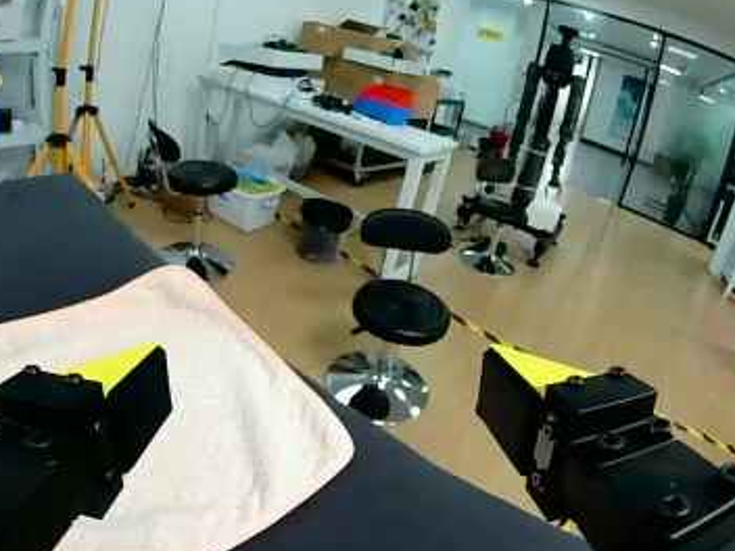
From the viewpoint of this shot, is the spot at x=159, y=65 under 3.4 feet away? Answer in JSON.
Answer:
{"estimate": false}
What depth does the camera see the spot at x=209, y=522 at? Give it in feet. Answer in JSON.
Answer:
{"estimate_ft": 1.0}
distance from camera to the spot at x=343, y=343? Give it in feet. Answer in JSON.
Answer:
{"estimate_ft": 5.3}
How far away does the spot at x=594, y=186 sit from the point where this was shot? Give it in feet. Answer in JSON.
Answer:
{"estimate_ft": 13.0}
